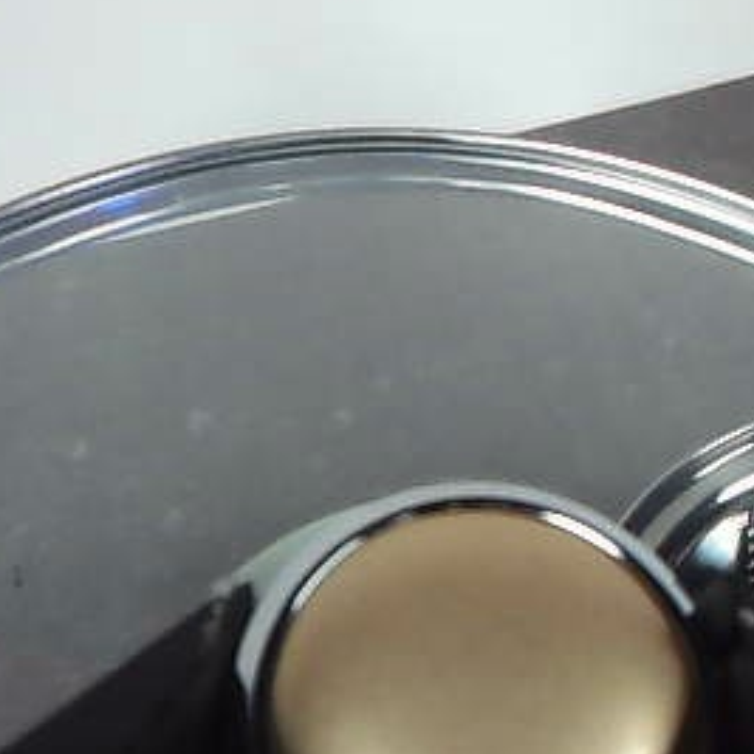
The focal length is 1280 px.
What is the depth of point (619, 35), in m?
0.83
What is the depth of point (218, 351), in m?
0.18
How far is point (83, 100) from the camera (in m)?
0.78
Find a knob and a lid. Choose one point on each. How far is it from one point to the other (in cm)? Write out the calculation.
Knob: at (475, 729), depth ≈ 10.3 cm
Lid: at (402, 529), depth ≈ 11.5 cm
Difference in the image plane ≈ 1.6 cm
Depth difference = 11.5 - 10.3 = 1.2 cm
Total distance = √(difference in the image plane² + depth difference²) = √(1.6² + 1.2²) = 2.0 cm
